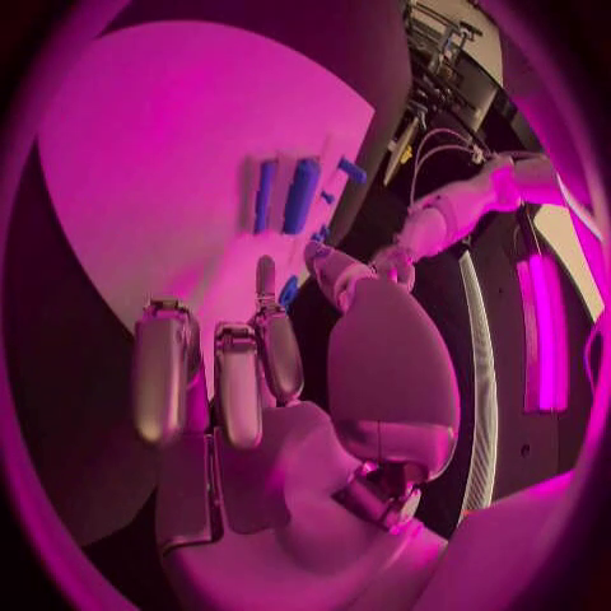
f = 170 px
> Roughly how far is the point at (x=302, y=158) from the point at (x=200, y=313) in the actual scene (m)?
0.147 meters
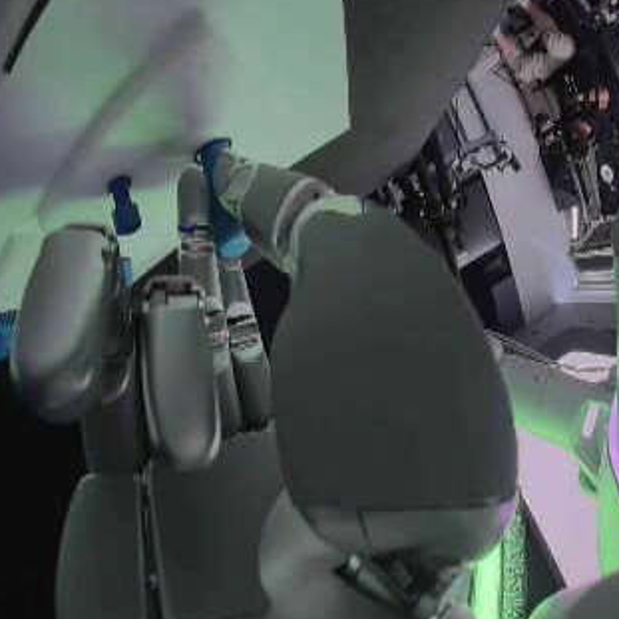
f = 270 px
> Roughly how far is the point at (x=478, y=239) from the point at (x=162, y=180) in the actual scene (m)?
1.712 meters
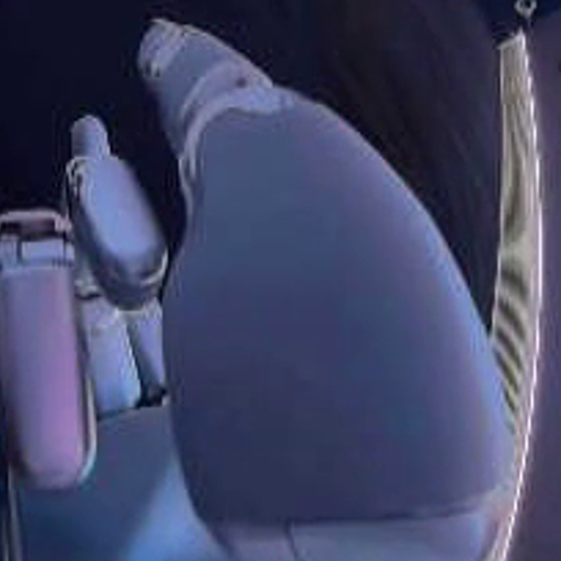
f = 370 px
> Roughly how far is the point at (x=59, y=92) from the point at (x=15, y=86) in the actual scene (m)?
0.041 meters
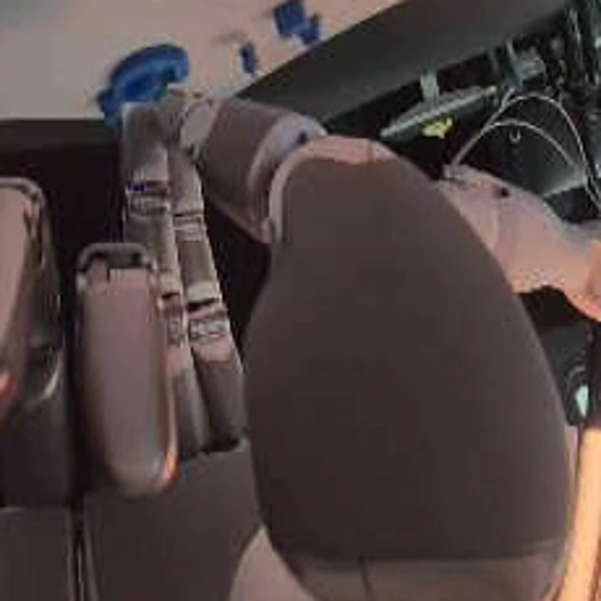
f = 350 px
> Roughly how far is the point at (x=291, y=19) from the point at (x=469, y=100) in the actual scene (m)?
1.516 meters
